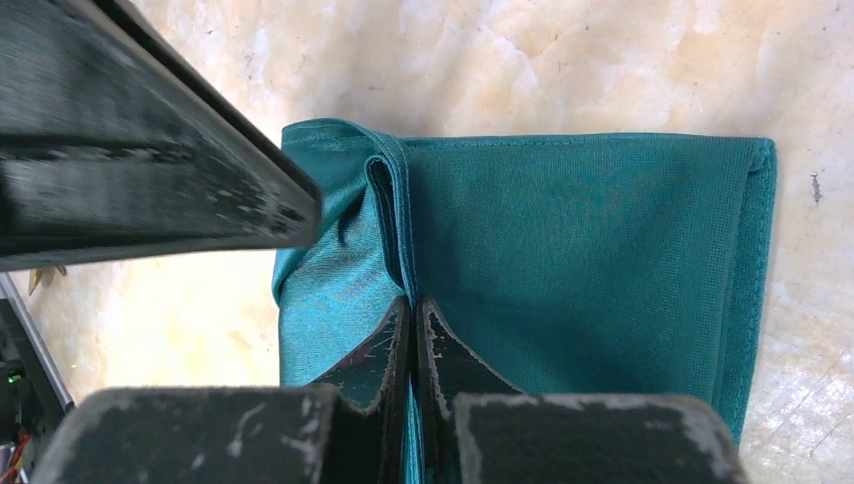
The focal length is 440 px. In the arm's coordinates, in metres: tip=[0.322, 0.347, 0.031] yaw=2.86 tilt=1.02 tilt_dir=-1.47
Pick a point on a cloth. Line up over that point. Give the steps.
Cloth: at (579, 241)
Going straight down, the gripper lands at: (436, 301)
Offset right in the picture ≈ 0.053 m
Offset up in the picture ≈ 0.021 m
Picture right, in the arm's axes = (cos(yaw), sin(yaw)) = (cos(2.86), sin(2.86)) = (-0.961, 0.278)
Picture up, in the arm's axes = (-sin(yaw), cos(yaw)) = (-0.278, -0.961)
Move = offset right * picture right + offset up * picture up = 0.053 * (-0.961, 0.278) + 0.021 * (-0.278, -0.961) = (-0.057, -0.005) m
Goal = tip + move = (0.322, 0.347) + (-0.057, -0.005) = (0.265, 0.342) m
Distance to move = sqrt((-0.057)^2 + (-0.005)^2) = 0.057 m
Already lined up (within 0.02 m)? 0.057 >= 0.02, so no
